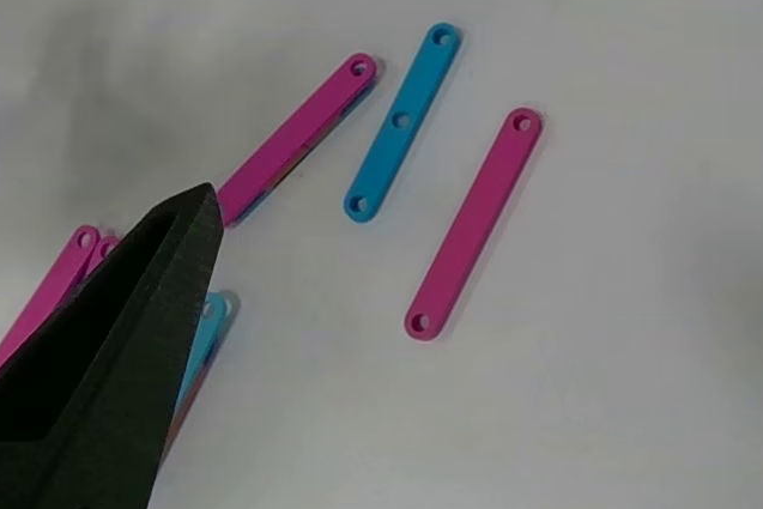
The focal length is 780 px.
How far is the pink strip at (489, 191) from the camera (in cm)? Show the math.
True size ≈ 13.0 cm
Edge pixels: (416, 338), (531, 109)
Apparent size = √((531 - 416)² + (338 - 109)²) = 256 px
Depth = focal length × true size / apparent size = 780 × 13.0 / 256 = 39.6 cm
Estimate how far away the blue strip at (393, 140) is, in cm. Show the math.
True size ≈ 12.0 cm
Edge pixels: (354, 219), (451, 25)
Apparent size = √((451 - 354)² + (219 - 25)²) = 217 px
Depth = focal length × true size / apparent size = 780 × 12.0 / 217 = 43.1 cm
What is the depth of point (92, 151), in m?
0.494
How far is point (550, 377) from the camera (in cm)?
36.7
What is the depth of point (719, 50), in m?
0.384
